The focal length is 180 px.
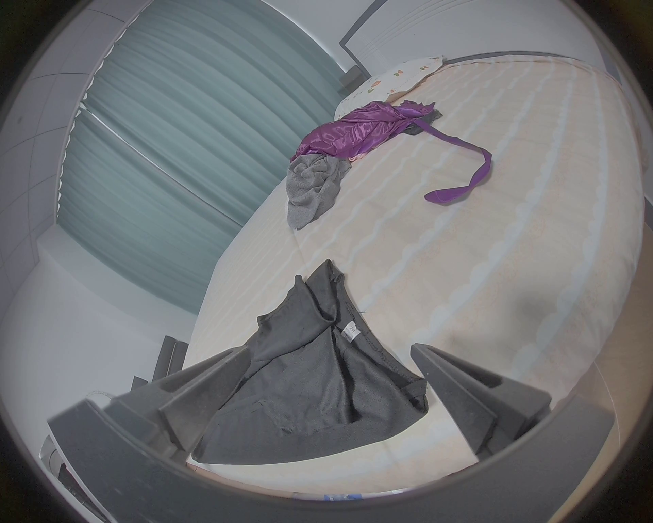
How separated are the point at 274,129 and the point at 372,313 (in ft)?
5.404

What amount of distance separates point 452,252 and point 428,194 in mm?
89

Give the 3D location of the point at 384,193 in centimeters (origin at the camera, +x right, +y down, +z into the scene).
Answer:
(10.2, -11.8, 28.8)

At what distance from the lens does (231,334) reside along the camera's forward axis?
43.2 cm

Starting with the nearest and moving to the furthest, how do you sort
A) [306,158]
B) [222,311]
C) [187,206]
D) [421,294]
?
[421,294], [306,158], [222,311], [187,206]

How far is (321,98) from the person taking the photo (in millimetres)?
1182

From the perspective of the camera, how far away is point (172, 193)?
1.288m

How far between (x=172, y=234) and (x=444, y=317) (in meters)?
2.263

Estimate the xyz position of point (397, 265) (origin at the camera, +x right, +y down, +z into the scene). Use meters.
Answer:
(0.085, 0.005, 0.203)

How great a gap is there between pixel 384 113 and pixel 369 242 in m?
0.381

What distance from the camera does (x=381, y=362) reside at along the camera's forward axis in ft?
0.496

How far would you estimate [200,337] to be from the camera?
687 mm

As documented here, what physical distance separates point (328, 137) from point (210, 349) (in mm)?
779

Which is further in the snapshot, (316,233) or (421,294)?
(316,233)

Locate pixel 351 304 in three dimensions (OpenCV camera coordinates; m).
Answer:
(0.032, 0.054, 0.217)

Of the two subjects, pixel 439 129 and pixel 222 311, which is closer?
pixel 439 129

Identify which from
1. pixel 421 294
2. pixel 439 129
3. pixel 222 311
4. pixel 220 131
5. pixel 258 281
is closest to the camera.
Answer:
pixel 421 294

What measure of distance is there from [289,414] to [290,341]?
0.337 feet

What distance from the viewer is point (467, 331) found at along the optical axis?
0.384 ft

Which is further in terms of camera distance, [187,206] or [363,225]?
[187,206]

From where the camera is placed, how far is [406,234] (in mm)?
214

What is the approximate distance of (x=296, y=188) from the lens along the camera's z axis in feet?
1.351

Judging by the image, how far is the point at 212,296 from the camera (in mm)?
907
